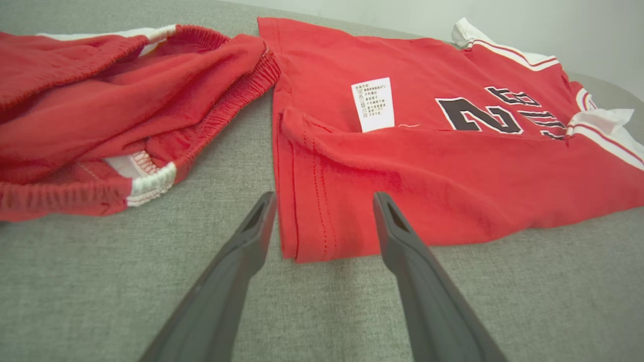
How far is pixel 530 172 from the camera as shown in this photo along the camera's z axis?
174 millimetres

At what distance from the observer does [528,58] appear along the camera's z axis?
301 millimetres

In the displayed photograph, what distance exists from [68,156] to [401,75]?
0.23m

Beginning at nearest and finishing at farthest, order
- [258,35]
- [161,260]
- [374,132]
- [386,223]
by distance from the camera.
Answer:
[386,223], [161,260], [374,132], [258,35]

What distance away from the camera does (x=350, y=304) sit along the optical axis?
114 millimetres

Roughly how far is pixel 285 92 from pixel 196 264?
4.65 inches

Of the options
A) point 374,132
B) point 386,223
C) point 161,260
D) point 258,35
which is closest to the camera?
point 386,223

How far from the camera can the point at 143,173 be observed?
0.374 ft

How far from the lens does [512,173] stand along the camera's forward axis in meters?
0.17

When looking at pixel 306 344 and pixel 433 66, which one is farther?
pixel 433 66

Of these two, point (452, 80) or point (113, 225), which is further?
point (452, 80)

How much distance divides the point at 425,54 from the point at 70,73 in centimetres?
27.9

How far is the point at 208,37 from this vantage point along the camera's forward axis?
0.17 meters

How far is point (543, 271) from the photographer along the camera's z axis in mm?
144

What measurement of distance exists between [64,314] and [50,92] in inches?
3.91

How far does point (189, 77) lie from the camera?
0.12 metres

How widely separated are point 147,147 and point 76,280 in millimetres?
64

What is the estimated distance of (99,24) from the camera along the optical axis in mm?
199

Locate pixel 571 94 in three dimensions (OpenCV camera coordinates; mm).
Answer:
(306, -93, 278)

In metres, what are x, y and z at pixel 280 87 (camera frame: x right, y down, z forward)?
(-0.026, -0.058, 0.170)

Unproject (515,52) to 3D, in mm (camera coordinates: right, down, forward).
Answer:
(252, -152, 299)

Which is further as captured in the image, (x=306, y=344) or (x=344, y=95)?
(x=344, y=95)

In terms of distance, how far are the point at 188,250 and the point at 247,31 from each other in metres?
0.20
